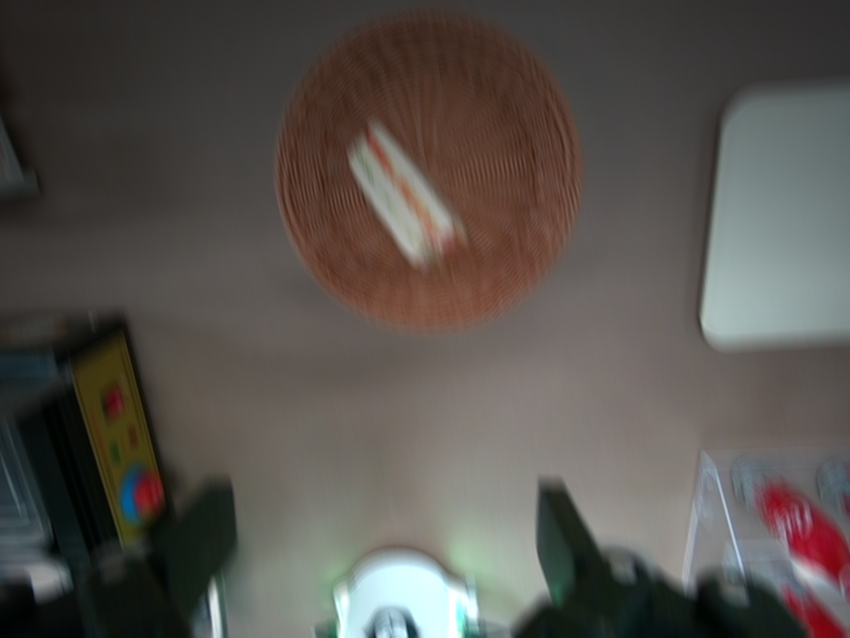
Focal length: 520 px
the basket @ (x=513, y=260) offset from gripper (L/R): 10.3 centimetres to the right
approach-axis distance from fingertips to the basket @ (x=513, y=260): 38.9 centimetres
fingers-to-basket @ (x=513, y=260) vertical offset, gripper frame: 5.6 centimetres up
